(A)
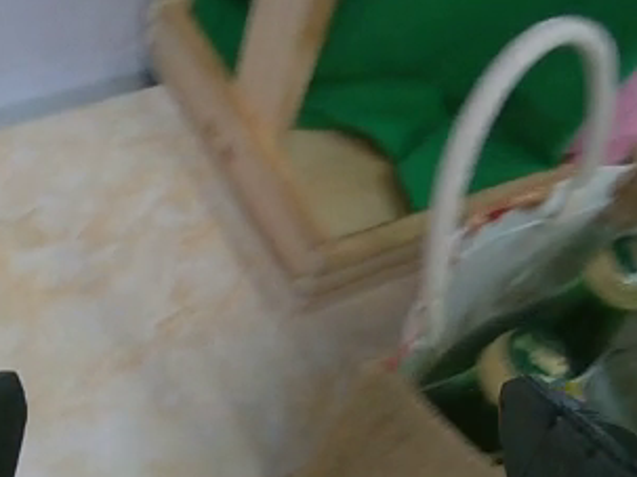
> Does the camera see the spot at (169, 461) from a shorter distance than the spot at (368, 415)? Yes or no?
No.
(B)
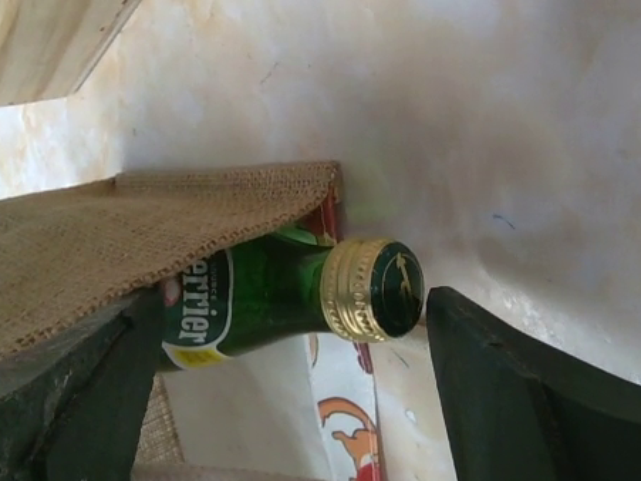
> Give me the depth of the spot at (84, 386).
Roughly 3.7 in.
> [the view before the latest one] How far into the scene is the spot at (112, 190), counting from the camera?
Roughly 20.0 in.
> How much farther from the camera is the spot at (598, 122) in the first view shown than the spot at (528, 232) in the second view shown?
8.7 in.
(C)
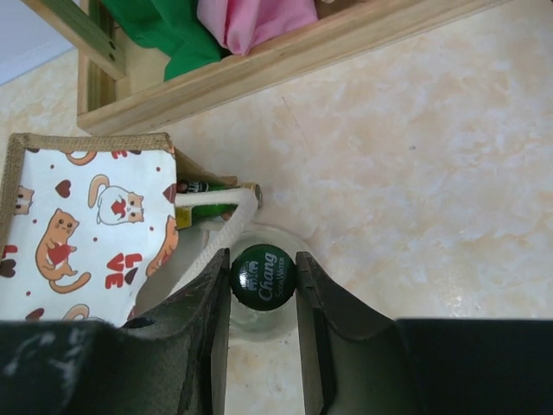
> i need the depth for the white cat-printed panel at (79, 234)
Roughly 11.1 in.
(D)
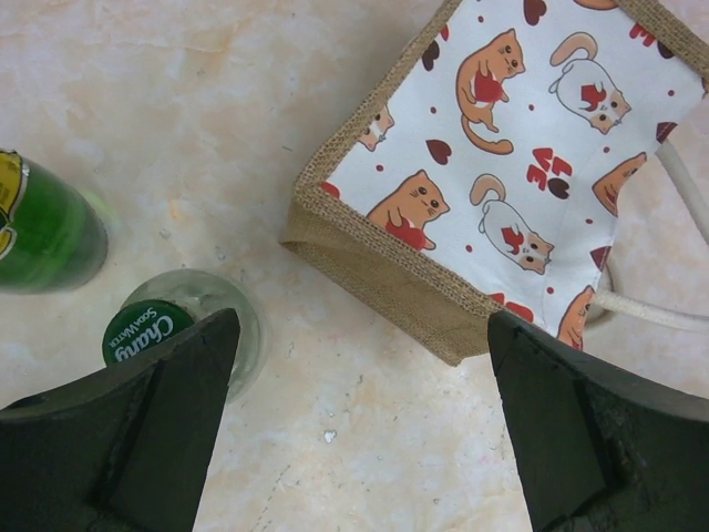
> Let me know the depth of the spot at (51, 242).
Roughly 8.1 in.
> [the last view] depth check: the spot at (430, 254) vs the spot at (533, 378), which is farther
The spot at (430, 254).
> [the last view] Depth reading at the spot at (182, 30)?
Roughly 12.4 in.
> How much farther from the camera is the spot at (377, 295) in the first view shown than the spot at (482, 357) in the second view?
16.2 in.
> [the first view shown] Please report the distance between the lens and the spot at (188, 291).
Roughly 18.9 in.
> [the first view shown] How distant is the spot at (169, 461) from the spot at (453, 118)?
Roughly 12.1 in.
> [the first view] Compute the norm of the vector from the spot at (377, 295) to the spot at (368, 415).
Roughly 7.8 in.
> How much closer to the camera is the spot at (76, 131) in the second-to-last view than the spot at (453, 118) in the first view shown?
4.4 in.
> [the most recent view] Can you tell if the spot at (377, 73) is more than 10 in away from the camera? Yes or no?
Yes.
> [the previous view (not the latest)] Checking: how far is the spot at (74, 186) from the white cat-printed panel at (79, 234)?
Roughly 1.6 in.
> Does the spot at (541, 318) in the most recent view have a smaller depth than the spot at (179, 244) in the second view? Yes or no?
No.
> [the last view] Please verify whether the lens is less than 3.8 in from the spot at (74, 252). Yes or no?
No.
